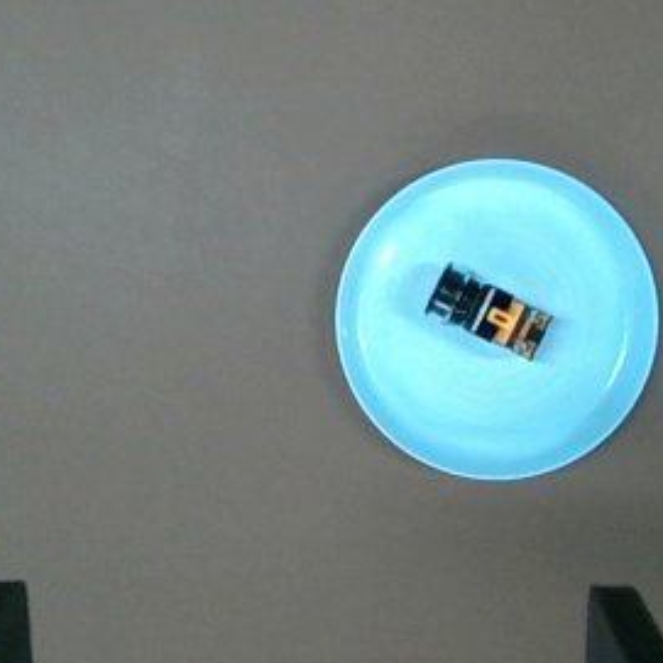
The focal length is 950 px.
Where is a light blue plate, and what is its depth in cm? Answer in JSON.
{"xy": [488, 414], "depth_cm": 56.2}
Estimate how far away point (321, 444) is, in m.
0.571
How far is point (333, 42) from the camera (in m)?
0.572
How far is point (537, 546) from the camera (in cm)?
56.4
